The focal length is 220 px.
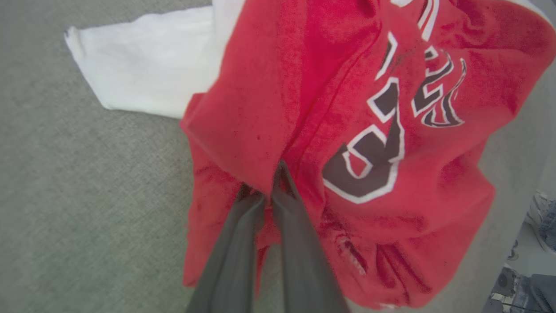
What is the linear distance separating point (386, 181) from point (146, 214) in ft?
0.388

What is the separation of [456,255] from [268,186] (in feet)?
0.351

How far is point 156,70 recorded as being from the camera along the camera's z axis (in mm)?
125

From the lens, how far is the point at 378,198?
9.4cm

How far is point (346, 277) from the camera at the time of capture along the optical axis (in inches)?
4.32

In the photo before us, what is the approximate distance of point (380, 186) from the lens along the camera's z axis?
96mm

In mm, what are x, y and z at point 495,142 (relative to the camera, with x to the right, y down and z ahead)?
(192, -12, 181)

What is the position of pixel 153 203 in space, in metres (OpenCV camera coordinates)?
(-0.064, 0.025, 0.112)

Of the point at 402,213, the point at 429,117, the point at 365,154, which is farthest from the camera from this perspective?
the point at 429,117

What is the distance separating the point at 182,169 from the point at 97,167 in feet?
0.139

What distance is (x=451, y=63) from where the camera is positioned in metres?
0.155

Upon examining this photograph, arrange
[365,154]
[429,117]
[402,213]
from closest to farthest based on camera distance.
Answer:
[402,213]
[365,154]
[429,117]

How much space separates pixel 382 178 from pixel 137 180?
12.2 cm

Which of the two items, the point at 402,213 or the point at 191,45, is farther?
the point at 191,45

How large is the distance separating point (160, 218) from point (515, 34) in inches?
11.90

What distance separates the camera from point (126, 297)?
10.3 centimetres

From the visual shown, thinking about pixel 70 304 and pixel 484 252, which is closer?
pixel 70 304

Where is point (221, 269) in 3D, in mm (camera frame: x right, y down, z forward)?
(-15, 30, 58)

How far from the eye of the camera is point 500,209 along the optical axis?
0.173 metres

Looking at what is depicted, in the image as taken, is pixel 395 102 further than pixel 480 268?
No

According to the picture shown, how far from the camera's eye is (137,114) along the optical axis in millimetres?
119

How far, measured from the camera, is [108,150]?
113 mm

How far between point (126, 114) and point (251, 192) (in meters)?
0.088
